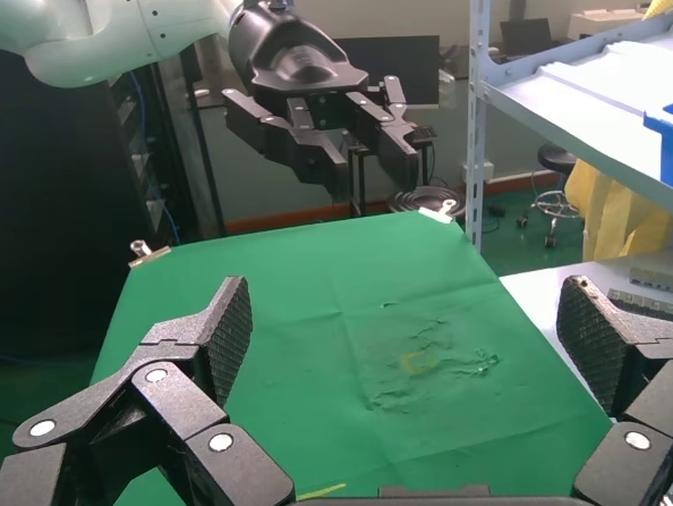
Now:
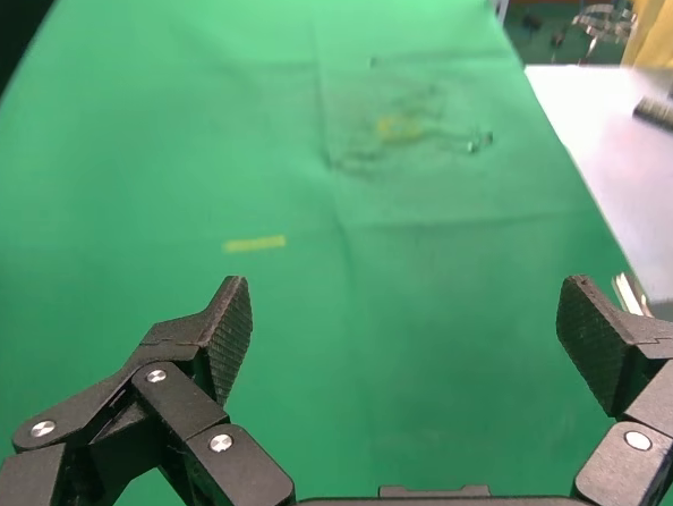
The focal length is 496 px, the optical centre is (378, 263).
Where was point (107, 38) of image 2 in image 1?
[165, 318]
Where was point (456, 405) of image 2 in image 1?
out of view
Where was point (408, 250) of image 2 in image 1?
[451, 477]
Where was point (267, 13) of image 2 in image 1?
[292, 275]
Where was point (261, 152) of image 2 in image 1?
[309, 403]
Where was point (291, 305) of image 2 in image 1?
out of view
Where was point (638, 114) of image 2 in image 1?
[610, 302]
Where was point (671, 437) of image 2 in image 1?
on the gripper
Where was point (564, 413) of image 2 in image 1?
out of view
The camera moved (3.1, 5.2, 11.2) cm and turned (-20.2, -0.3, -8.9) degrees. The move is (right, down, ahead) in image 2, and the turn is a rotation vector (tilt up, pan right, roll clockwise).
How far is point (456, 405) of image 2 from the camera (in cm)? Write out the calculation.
Same point in image 1: out of view, so can't triangulate
Depth ≈ 34.5 cm
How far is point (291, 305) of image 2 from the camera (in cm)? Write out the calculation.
Same point in image 1: out of view, so can't triangulate
Depth ≈ 39.0 cm
